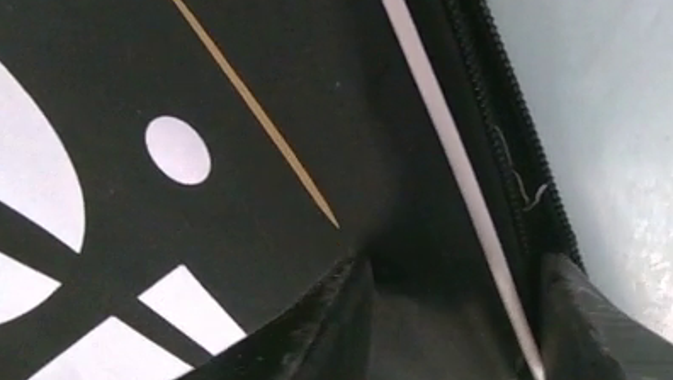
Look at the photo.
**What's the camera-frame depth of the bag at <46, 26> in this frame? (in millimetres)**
161 millimetres.

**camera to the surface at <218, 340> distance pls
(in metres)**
0.191 metres.

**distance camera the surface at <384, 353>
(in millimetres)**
165 millimetres.

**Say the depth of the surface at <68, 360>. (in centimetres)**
21.9 centimetres.

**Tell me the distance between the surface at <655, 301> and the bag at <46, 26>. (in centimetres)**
14.3 centimetres.

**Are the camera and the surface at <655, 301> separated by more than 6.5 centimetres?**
Yes.

